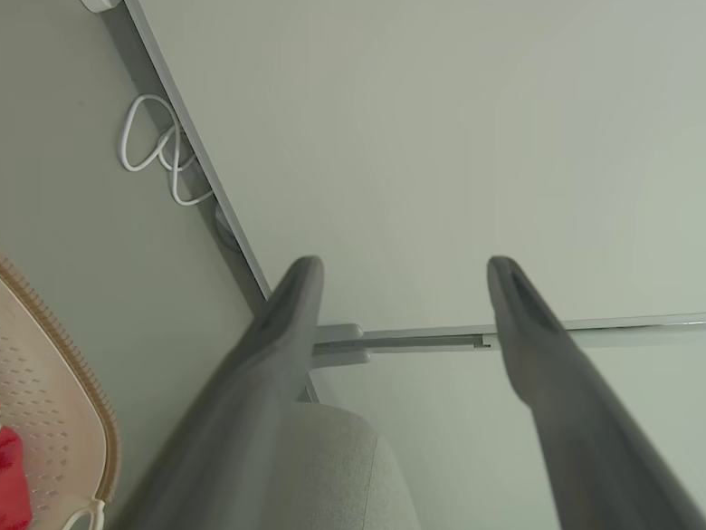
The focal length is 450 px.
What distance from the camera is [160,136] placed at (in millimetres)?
783

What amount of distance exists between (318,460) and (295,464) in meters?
0.031

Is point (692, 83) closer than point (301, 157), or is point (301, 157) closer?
point (692, 83)

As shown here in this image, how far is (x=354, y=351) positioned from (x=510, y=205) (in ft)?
1.620

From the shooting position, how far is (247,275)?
1.005 metres

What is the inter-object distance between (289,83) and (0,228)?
1.293ft

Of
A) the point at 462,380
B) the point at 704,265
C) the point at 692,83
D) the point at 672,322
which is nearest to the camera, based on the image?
the point at 692,83

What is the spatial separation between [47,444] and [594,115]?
761 millimetres

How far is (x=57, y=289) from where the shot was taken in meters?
0.602

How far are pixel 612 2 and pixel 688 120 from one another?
8.26 inches

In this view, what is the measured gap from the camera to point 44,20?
59.3cm

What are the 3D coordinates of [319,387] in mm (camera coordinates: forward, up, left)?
(1119, -297, 77)

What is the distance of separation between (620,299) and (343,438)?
0.559 metres

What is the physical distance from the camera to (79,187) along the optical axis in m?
0.636

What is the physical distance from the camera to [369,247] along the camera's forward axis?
32.32 inches

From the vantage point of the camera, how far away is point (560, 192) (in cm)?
67.1

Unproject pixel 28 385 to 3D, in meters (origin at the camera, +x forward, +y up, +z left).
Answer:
(0.453, -0.111, 0.298)

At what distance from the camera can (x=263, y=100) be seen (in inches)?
27.00

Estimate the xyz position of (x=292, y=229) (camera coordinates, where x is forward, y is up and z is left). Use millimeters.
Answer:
(830, 66, 106)

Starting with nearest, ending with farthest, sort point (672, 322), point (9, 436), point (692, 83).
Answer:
point (9, 436)
point (692, 83)
point (672, 322)

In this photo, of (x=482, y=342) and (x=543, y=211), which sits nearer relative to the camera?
(x=543, y=211)

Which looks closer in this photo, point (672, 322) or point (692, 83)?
point (692, 83)

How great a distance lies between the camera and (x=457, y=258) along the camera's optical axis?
797mm
